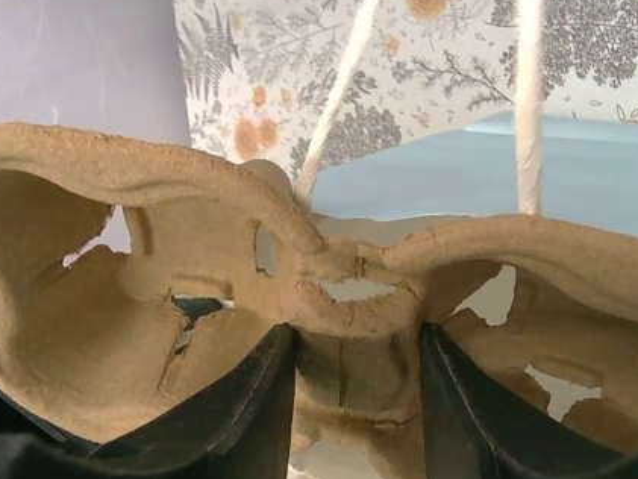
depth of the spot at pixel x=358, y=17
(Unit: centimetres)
It's 49.7 centimetres away.
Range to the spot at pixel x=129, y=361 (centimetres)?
Looks like 18.3 centimetres.
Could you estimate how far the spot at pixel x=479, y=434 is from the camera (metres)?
The spot at pixel x=479, y=434 sits about 0.078 metres away.
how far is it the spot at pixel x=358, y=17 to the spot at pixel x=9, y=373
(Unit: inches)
Just about 16.2 inches.
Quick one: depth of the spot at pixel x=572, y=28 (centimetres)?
Close to 37.3 centimetres.
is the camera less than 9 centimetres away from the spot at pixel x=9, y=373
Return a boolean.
false
